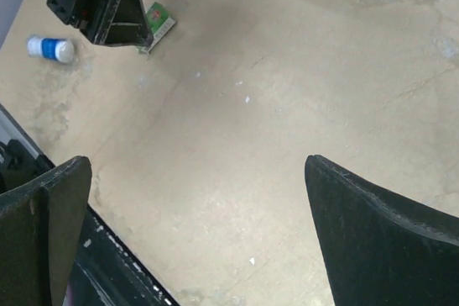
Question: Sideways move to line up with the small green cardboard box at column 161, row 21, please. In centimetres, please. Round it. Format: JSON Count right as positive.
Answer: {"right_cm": -5}

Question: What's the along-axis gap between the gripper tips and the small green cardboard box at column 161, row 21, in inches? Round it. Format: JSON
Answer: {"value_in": 12}

